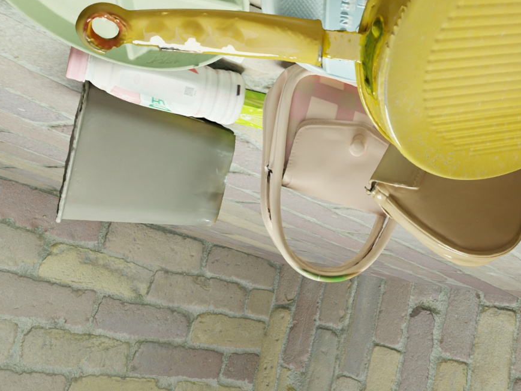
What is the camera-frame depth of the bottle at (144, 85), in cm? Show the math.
Opposite edges: (67, 66), (243, 101)
Physical size parallel to the image plane ≈ 21.3 cm
Size in the image = sqrt((243 - 67)^2 + (101 - 66)^2) = 179 px
Focal length ≈ 550 px
Depth = focal length * physical size / size in the image = 550 * 21.3 / 179 = 65.4 cm
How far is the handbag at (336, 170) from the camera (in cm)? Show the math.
Opposite edges: (298, 65), (320, 281)
Physical size parallel to the image plane ≈ 24.9 cm
Size in the image = sqrt((320 - 298)^2 + (281 - 65)^2) = 217 px
Depth = focal length * physical size / size in the image = 550 * 24.9 / 217 = 63.1 cm
